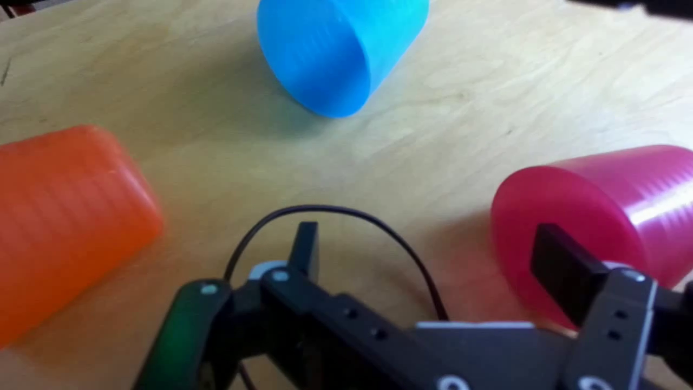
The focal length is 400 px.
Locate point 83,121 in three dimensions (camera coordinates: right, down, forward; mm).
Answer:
(-152, -43, 227)

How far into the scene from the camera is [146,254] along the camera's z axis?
19.7 cm

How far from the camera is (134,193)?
16.2 centimetres

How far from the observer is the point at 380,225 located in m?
0.214

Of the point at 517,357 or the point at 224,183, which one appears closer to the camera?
the point at 517,357

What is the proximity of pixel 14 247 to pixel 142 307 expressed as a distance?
6.4cm

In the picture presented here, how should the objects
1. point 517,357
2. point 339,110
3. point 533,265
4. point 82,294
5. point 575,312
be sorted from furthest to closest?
point 339,110, point 82,294, point 533,265, point 575,312, point 517,357

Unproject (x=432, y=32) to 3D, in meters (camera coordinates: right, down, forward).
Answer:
(0.060, -0.117, 0.283)

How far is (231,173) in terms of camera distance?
0.221 meters

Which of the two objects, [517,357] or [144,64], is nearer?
[517,357]

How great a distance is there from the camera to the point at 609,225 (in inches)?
5.93

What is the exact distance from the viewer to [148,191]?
169 mm

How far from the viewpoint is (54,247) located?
0.473ft

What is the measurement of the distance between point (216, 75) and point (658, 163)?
238mm

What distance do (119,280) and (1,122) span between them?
0.398 feet

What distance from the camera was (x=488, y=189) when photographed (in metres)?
0.231

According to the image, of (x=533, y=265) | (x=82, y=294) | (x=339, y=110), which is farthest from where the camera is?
(x=339, y=110)

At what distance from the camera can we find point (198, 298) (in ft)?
0.338

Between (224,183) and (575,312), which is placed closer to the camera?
(575,312)

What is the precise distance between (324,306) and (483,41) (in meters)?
0.254

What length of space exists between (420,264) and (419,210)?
0.103 feet

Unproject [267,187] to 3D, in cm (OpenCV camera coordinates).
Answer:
(-4.5, -0.5, 21.9)

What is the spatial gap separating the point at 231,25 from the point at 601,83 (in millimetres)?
257
